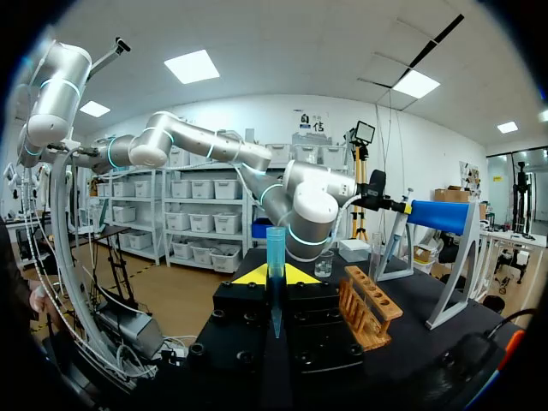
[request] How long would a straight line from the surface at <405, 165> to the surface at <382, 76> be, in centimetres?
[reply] Approximately 155.2 centimetres.
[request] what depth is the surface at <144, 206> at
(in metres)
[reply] Approximately 2.538 metres.
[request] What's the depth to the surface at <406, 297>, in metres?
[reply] Approximately 0.351 metres.
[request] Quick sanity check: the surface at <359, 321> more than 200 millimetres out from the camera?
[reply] Yep.
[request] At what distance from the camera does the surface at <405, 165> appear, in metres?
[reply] Approximately 2.501 metres.
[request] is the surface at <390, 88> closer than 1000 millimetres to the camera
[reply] Nope.
